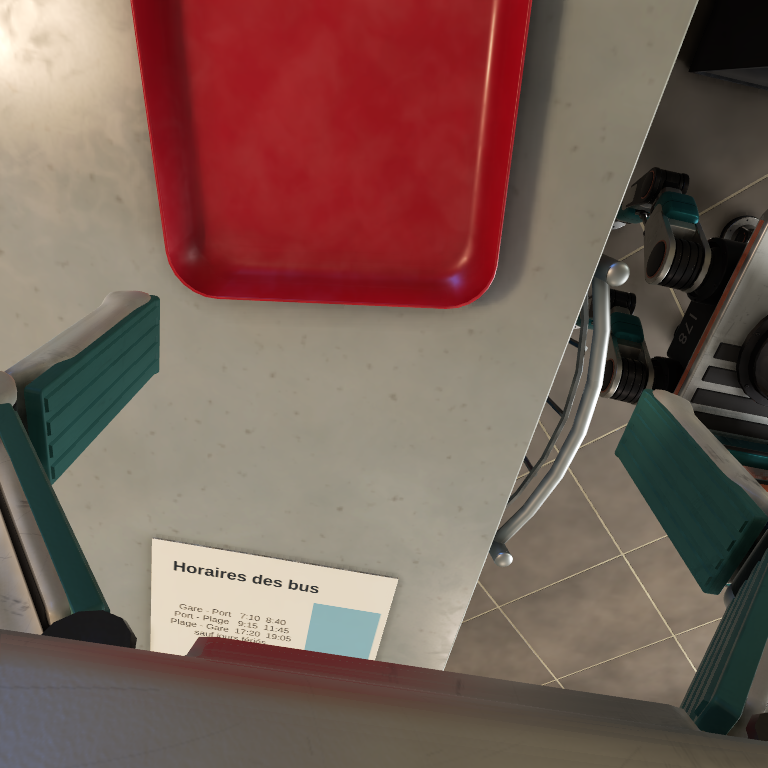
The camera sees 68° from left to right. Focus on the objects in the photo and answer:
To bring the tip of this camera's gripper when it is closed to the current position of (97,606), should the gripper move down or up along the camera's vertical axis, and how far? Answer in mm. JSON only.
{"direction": "down", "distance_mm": 30}

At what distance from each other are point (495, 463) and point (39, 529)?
1.835 ft

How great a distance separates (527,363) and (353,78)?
0.296m

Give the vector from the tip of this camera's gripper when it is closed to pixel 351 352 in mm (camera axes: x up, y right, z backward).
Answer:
(29, -37, -382)

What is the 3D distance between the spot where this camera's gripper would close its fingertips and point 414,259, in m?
0.354

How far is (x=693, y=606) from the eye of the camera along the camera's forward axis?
1944 millimetres

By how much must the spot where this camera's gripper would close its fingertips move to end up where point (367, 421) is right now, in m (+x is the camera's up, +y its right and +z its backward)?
(-0.041, -0.022, -0.417)

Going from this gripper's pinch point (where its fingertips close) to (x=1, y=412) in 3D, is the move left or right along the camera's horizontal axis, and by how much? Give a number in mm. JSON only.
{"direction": "left", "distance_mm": 74}

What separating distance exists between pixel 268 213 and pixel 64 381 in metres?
0.404

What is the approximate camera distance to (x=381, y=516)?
2.123 feet

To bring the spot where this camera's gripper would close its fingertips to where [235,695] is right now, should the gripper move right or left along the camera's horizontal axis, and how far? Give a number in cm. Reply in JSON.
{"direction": "left", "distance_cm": 1.7}

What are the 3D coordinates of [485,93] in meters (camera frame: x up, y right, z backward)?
(0.228, 0.080, -0.445)

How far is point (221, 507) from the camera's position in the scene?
64.7 cm

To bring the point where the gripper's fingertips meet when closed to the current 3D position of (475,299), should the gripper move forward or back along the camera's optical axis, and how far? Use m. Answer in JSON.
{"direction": "forward", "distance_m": 0.317}

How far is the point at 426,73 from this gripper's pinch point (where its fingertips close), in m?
0.361

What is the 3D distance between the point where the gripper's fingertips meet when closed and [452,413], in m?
0.417

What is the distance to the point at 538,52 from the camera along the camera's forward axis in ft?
1.427

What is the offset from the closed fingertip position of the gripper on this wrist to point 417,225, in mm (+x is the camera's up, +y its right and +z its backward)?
(136, 24, -322)

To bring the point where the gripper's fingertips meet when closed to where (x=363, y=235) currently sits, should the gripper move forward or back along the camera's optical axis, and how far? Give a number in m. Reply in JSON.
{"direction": "forward", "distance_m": 0.327}

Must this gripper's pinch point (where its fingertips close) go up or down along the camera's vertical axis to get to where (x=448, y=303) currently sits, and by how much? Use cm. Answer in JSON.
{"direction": "up", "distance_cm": 6.8}
